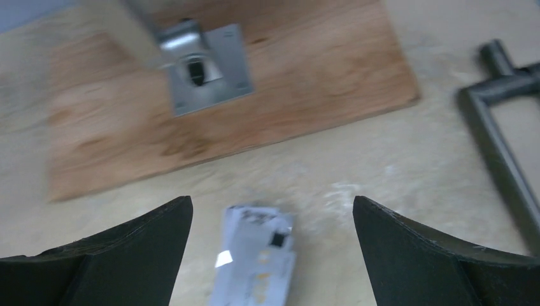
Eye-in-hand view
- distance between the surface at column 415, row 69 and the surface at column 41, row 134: 47.4 cm
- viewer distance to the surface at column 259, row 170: 30.4 cm
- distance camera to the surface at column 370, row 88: 29.5 cm
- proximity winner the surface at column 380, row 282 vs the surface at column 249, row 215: the surface at column 380, row 282
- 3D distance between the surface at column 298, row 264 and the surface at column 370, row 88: 19.8 cm
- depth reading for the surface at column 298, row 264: 27.3 cm
